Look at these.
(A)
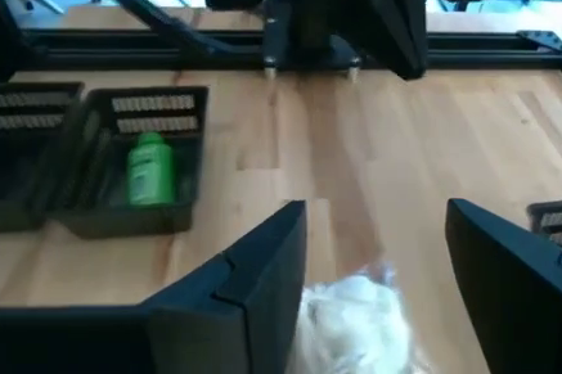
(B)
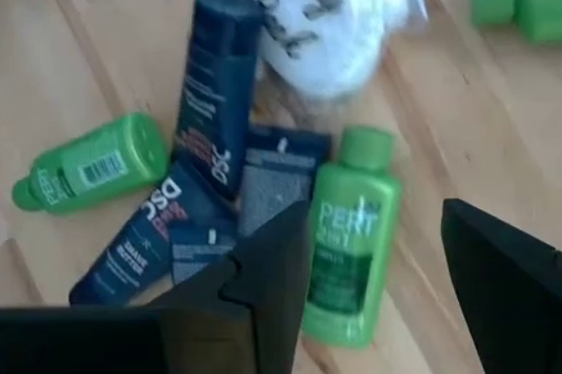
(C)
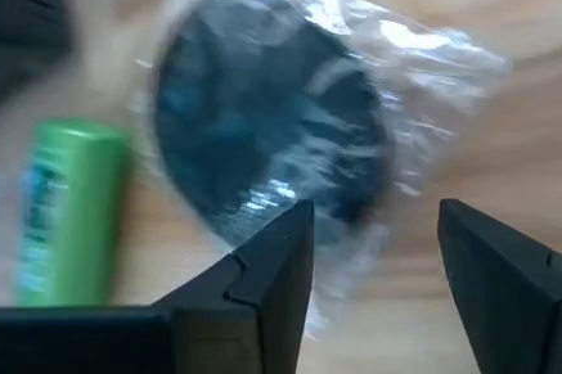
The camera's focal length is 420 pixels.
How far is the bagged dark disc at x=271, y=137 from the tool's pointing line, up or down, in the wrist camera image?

0.011 m up.

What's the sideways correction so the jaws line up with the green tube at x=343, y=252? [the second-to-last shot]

0.011 m left.

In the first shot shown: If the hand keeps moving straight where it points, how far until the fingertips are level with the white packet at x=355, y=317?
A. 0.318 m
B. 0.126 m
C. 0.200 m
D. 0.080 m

B

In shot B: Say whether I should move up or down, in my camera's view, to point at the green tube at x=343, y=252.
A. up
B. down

B

